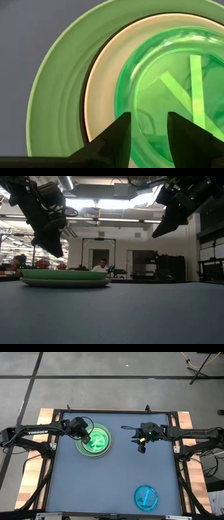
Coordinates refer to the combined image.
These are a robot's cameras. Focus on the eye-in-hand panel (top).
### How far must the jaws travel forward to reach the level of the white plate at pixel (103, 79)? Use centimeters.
~7.1 centimeters

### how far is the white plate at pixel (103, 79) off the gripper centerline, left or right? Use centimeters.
left 3.7 centimeters

